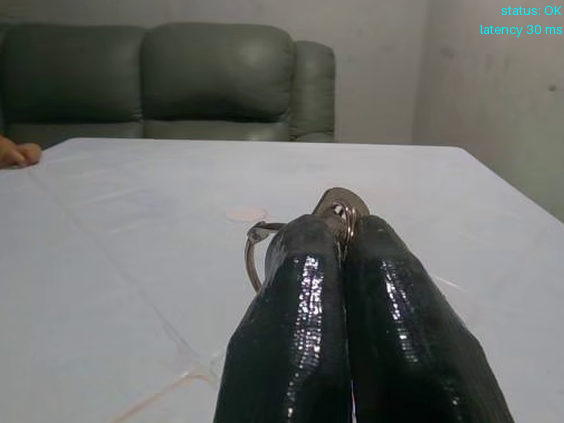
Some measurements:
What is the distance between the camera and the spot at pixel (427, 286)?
approximately 7.0 cm
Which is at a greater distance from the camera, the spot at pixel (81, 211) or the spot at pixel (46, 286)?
the spot at pixel (81, 211)
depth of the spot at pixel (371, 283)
approximately 7.0 cm
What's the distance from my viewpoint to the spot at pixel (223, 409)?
approximately 5.9 cm
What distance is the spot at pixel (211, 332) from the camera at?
approximately 33.0 cm
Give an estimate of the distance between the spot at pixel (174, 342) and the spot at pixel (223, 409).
approximately 27.7 cm
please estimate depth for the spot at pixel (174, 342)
approximately 32.0 cm
